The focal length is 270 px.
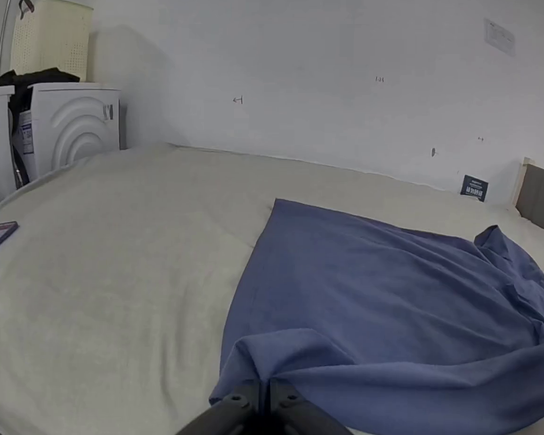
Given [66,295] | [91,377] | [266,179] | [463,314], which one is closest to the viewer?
[91,377]

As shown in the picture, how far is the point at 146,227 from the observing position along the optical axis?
14.84 inches

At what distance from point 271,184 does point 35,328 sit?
565 mm

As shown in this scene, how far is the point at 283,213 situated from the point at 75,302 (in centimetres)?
34.6

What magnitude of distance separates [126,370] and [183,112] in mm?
1340

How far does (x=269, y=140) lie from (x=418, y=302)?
3.721ft

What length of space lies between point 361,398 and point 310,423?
10.6cm

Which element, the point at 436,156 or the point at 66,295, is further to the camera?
the point at 436,156

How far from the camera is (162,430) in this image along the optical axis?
0.12 metres

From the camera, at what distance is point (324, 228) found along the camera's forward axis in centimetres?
42.3

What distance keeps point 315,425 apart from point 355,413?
104 millimetres

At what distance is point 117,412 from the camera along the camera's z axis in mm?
127

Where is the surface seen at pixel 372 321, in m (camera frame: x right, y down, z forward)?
(0.097, 0.096, 0.228)

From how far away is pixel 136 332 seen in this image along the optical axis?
0.635ft

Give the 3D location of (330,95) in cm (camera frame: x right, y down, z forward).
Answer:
(27.2, -58.4, 117.8)

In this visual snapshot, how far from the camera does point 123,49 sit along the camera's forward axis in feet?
3.84

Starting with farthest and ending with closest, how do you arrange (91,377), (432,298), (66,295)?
(432,298) > (66,295) > (91,377)

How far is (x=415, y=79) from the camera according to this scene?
3.578 feet

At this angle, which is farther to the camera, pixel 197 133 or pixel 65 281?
pixel 197 133

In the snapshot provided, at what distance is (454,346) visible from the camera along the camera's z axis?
0.20 meters

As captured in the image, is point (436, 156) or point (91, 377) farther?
point (436, 156)

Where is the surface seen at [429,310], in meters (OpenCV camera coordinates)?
(0.173, 0.095, 0.246)

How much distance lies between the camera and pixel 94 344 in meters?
0.17
